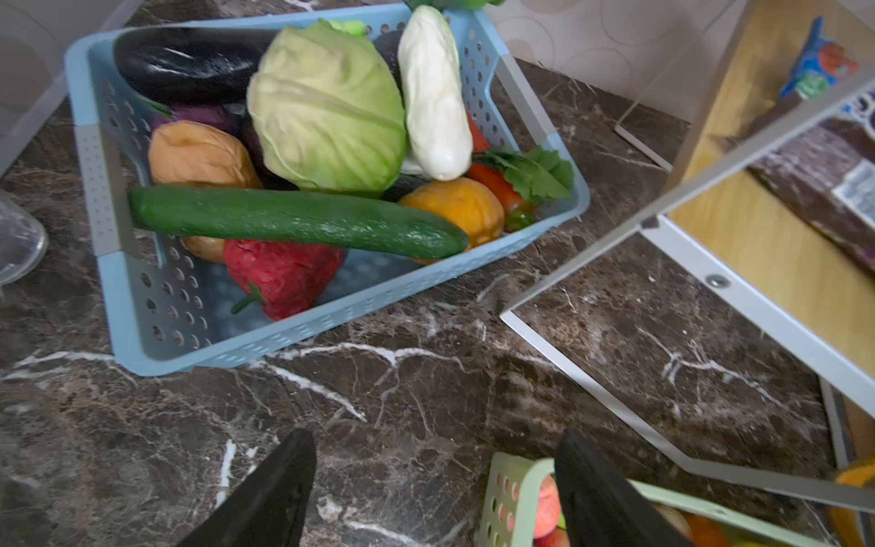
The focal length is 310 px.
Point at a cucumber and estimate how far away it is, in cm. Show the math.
Pixel: (294, 220)
Edges: (129, 203), (465, 234)
Span in pixels = sqrt((465 - 129)**2 + (234 - 203)**2) = 337 px
Real span ~ 19.5 cm
Distance = focal length * real span / span in pixels = 310 * 19.5 / 337 = 17.9 cm
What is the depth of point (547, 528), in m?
0.190
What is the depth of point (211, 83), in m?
0.200
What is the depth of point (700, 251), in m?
0.126
